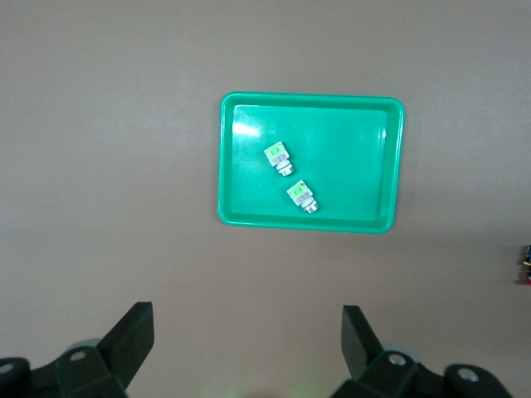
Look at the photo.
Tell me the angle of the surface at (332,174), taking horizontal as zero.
0°
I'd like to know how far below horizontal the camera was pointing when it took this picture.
81°
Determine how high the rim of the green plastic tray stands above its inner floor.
2.2 cm
